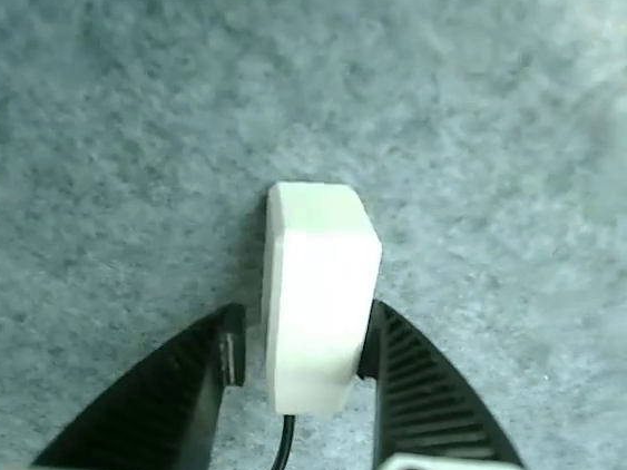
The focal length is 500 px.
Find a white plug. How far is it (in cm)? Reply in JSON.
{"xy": [322, 271], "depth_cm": 9.9}
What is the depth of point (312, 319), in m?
0.105
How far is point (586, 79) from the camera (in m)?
0.107
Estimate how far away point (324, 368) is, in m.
0.114
